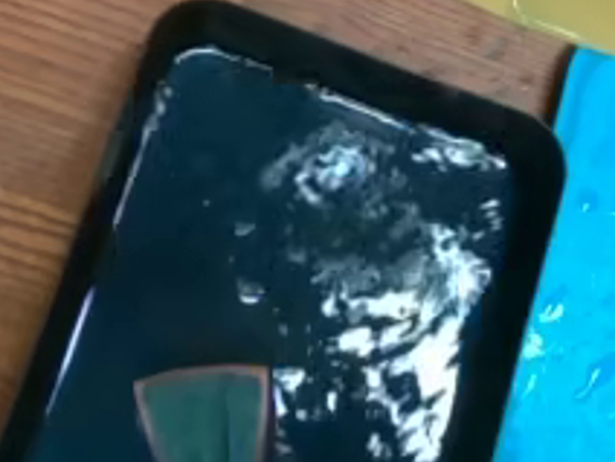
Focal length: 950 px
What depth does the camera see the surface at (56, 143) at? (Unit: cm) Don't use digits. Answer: forty-one centimetres
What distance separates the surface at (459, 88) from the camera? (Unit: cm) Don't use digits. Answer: forty-five centimetres
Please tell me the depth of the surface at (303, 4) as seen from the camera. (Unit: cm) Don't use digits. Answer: forty-four centimetres
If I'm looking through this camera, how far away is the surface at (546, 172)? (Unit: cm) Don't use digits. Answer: forty-one centimetres
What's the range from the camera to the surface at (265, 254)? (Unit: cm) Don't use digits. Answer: forty-one centimetres
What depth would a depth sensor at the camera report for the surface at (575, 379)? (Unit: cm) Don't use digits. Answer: forty-three centimetres
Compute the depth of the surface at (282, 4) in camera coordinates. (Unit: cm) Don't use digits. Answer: forty-four centimetres
